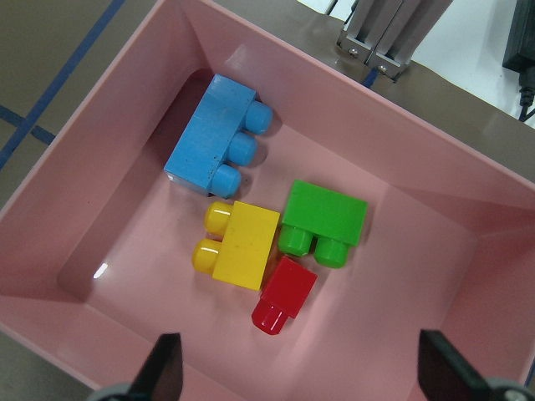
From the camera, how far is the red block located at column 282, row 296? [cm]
29.8 cm

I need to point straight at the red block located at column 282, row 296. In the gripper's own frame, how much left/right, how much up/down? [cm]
0.2 cm to the left; 3.1 cm down

